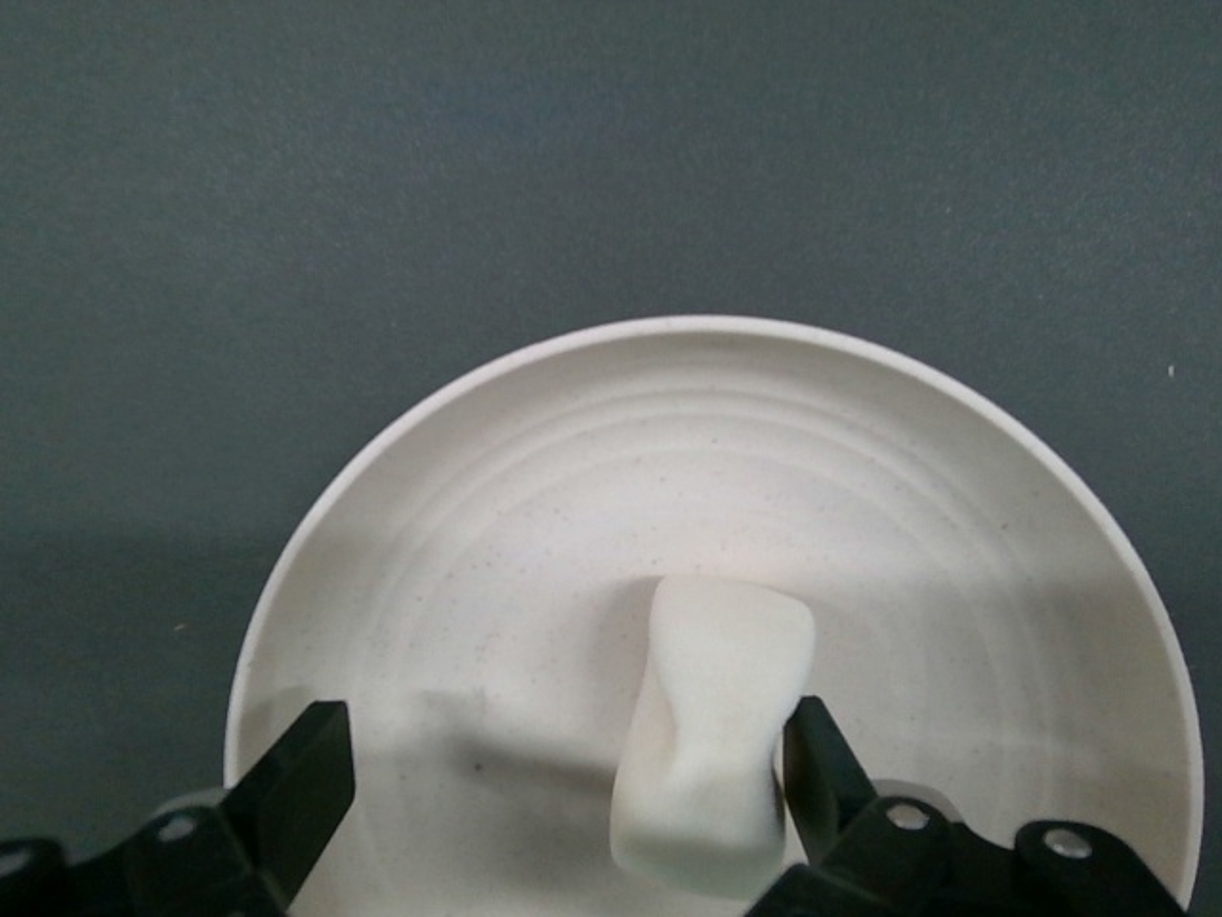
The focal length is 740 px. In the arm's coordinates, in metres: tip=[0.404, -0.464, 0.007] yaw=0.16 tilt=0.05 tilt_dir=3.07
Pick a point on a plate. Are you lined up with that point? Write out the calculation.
Plate: pixel (461, 591)
Spot straight below the gripper: (576, 722)
Gap right in the picture ≈ -0.026 m
Gap up in the picture ≈ 0.033 m
Picture right, in the arm's axes = (cos(yaw), sin(yaw)) = (cos(0.16), sin(0.16)) = (0.987, 0.159)
Picture up, in the arm's axes = (-sin(yaw), cos(yaw)) = (-0.159, 0.987)
Move = gap right × picture right + gap up × picture up = -0.026 × (0.987, 0.159) + 0.033 × (-0.159, 0.987) = (-0.031, 0.028) m
Target = tip + move = (0.404, -0.464) + (-0.031, 0.028) = (0.373, -0.436) m
Distance to move = √((-0.031)² + 0.028²) = 0.042 m
Lined up (within 0.02 m)? 0.042 ≥ 0.02, so no
